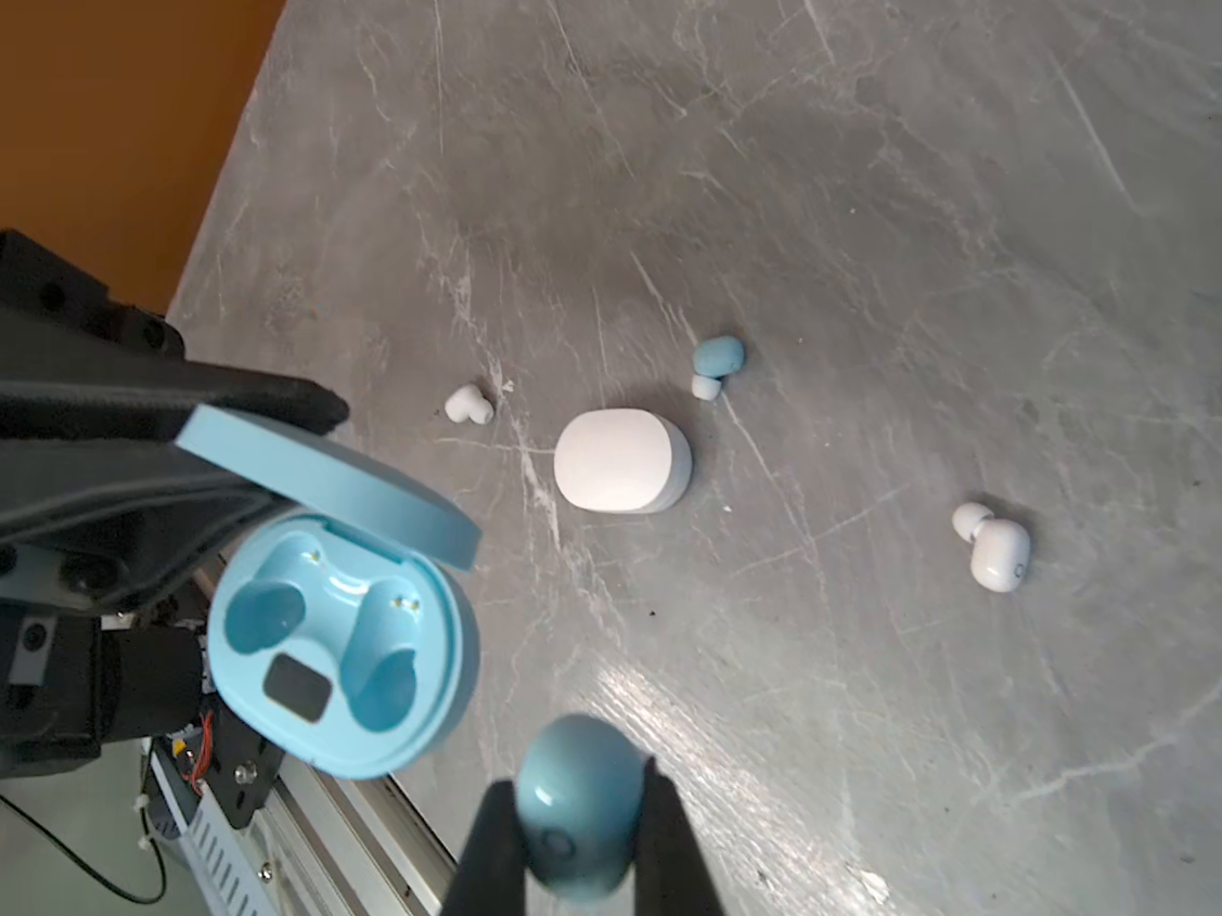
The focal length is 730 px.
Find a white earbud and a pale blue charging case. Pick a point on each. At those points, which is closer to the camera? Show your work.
White earbud: pixel (1000, 541), depth ~ 23.0 cm
Pale blue charging case: pixel (342, 622), depth ~ 14.3 cm
Depths: 14.3 < 23.0
Closer to the camera: pale blue charging case
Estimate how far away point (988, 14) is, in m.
0.275
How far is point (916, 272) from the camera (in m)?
0.272
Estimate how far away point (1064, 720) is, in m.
0.223
